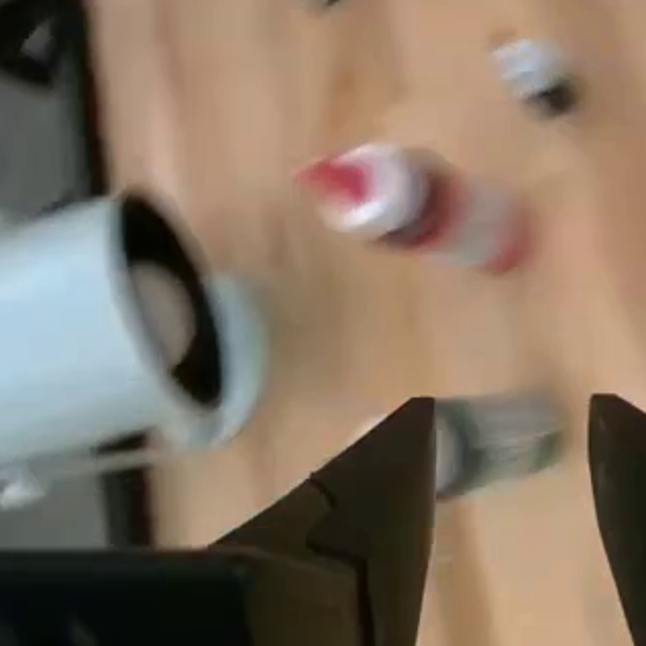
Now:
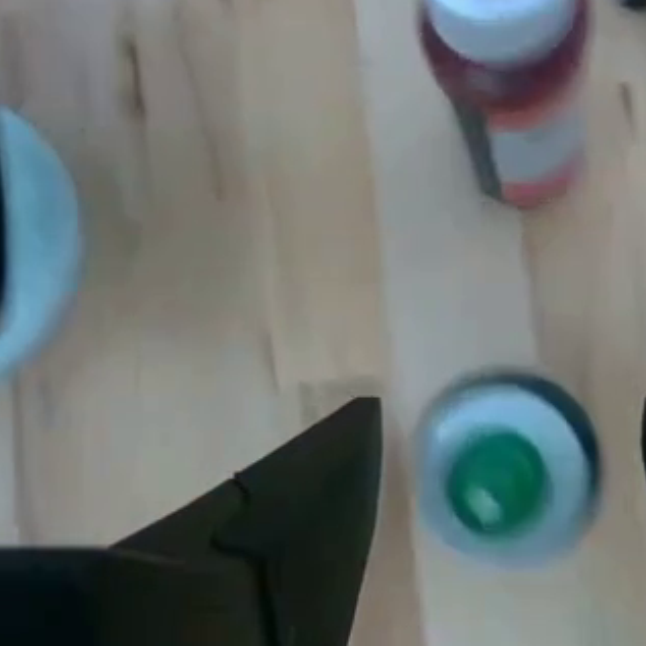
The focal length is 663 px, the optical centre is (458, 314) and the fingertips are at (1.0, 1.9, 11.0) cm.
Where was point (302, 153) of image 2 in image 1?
[375, 273]
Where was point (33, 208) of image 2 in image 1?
[241, 337]
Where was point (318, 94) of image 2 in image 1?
[379, 233]
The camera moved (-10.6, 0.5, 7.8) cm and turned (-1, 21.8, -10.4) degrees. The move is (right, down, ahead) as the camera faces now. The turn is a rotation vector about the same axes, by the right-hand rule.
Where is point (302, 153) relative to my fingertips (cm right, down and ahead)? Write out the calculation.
Match in image 1: (375, 273)
Lens distortion: small
Without the rotation = (375, 273) rotated by (1, -21.8, 10.4) degrees = (105, 214)
Disparity in x = 105 - 302 = -197 px
Pixels from centre = 105 - 458 = -353 px
Depth = (focal length * move right - pixels from centre * move ahead) / disparity = (663 * (-10.6) - (-353) * 7.8) / (-197) = (-7027.8 - (-2753.4)) / (-197) = -4274.4 / (-197) = 21.7 cm
Right of the camera = (x - centre x) * depth / focal length = (302 - 458) * 21.7 / 663 = -5.1 cm
Down from the camera = (y - centre y) * depth / focal length = (153 - 314) * 21.7 / 663 = -5.3 cm
From the fingertips = (right, down, depth) - fingertips = (-5.1, -5.3, 21.7) - (1.0, 1.9, 11.0) = (-6.1, -7.2, 10.7) cm
Between the fingers? no
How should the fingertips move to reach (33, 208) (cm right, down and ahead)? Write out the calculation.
Match in image 1: (241, 337)
Lens distortion: small
Without the rotation = (241, 337) rotated by (1, -21.8, 10.4) degrees = (-95, 254)
Disparity in x = -95 - 33 = -128 px
Pixels from centre = -95 - 458 = -553 px
Depth = (focal length * move right - pixels from centre * move ahead) / disparity = (663 * (-10.6) - (-553) * 7.8) / (-128) = (-7027.8 - (-4313.4)) / (-128) = -2714.4 / (-128) = 21.2 cm
Right of the camera ~ -13.8 cm
Down from the camera ~ -3.4 cm
From the fingertips = (right, down, depth) - fingertips = (-13.8, -3.4, 21.2) - (1.0, 1.9, 11.0) = (-14.8, -5.3, 10.2) cm
Between the fingers? no
